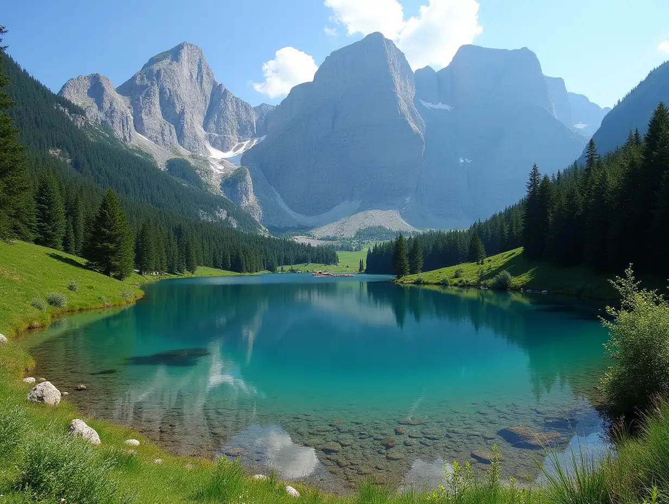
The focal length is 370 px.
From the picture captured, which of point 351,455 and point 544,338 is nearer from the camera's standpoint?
point 351,455

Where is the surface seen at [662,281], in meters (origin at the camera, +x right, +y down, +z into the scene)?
(44.12, 3.91, 49.72)

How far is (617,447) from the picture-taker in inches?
428

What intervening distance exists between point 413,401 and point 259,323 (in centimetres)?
3187

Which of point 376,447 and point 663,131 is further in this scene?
point 663,131

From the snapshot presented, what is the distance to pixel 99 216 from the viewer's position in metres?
65.9

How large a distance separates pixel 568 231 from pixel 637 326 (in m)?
70.3

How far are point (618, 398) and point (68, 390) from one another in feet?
90.4

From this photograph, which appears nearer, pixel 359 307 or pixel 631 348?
pixel 631 348

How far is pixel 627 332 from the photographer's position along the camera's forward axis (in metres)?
16.3

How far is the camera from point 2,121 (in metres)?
35.6

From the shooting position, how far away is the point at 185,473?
9953mm

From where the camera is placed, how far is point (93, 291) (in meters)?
52.4

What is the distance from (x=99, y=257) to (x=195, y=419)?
5976cm

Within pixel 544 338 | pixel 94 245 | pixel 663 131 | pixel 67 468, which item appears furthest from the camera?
pixel 94 245

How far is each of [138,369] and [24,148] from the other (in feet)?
109

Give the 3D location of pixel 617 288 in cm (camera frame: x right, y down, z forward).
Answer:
(1390, 177, 1812)

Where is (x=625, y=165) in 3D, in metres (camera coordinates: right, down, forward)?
(49.36, -14.70, 62.69)

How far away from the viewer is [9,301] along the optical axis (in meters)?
34.0

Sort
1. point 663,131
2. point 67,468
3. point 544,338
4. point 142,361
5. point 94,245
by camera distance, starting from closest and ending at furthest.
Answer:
point 67,468, point 142,361, point 544,338, point 663,131, point 94,245

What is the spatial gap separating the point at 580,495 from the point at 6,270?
162ft

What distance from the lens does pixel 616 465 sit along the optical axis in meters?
7.06

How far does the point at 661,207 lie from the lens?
4812cm
